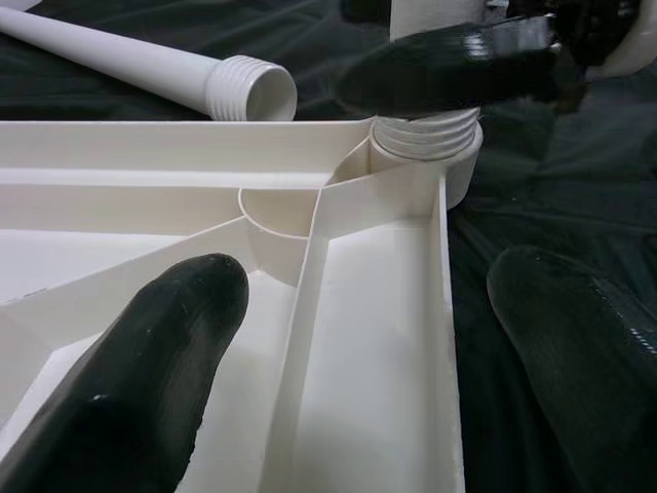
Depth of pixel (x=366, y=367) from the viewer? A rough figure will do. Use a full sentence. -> The camera depth at pixel (x=366, y=367) is 15 cm.
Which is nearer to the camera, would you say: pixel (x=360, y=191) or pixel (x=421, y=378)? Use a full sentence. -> From the camera's viewpoint, the closer of pixel (x=360, y=191) and pixel (x=421, y=378) is pixel (x=421, y=378).
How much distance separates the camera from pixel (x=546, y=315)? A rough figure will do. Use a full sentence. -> From the viewpoint of this photo, pixel (x=546, y=315) is 8 cm away.
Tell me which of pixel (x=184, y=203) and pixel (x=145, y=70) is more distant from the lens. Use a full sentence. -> Seen from the camera, of pixel (x=184, y=203) and pixel (x=145, y=70) the further one is pixel (x=145, y=70).
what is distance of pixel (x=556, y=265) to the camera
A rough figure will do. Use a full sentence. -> Along the camera's viewing axis, pixel (x=556, y=265) is 8 cm out.
